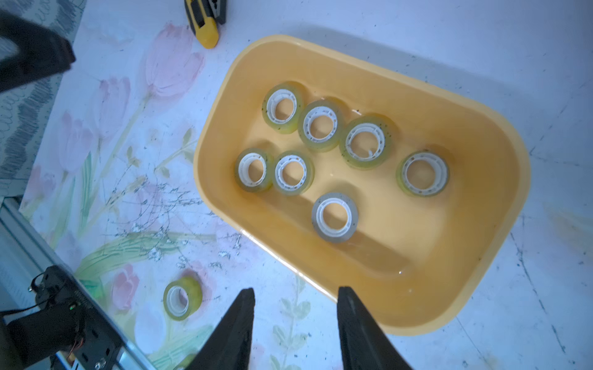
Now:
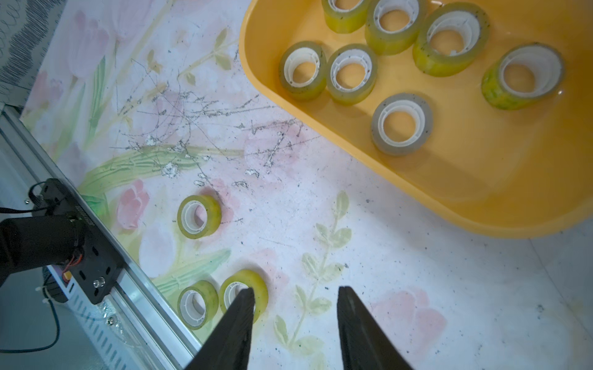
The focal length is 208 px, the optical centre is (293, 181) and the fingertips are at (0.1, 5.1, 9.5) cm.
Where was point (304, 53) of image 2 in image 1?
[253, 156]
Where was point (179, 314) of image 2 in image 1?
out of view
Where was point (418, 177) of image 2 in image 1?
[357, 255]
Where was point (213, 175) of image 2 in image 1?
[192, 257]
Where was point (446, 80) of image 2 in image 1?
[369, 173]
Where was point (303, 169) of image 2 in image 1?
[265, 250]
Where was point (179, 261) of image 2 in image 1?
[170, 337]
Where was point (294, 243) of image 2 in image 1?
[265, 316]
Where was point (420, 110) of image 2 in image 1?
[347, 206]
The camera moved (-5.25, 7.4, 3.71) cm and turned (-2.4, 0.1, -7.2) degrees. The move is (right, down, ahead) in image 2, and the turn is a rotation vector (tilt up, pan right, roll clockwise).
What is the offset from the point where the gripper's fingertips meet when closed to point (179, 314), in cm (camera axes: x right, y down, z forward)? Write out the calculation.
Match in image 1: out of view, so can't triangulate
Estimated depth ≈ 23.2 cm
Right of the camera ≈ -12.7 cm
Down from the camera ≈ 13.9 cm
From the fingertips = (right, down, depth) - fingertips = (-12.7, 13.9, 23.2) - (0.1, 5.1, 9.5) = (-12.8, 8.8, 13.7) cm
Would closing now pinch that exact spot? no
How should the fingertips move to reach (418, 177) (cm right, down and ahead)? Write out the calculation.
Match in image 1: (357, 255)
Lens distortion: small, but non-square pixels can throw off triangulation
Estimated depth ≈ 18.2 cm
Right of the camera = (x - centre x) × depth / focal length = (418 - 293) × 18.2 / 208 = 10.9 cm
Down from the camera = (y - centre y) × depth / focal length = (177 - 181) × 18.2 / 208 = -0.3 cm
From the fingertips = (right, down, depth) - fingertips = (10.9, -0.3, 18.2) - (0.1, 5.1, 9.5) = (10.8, -5.4, 8.7) cm
Would closing now pinch that exact spot? no
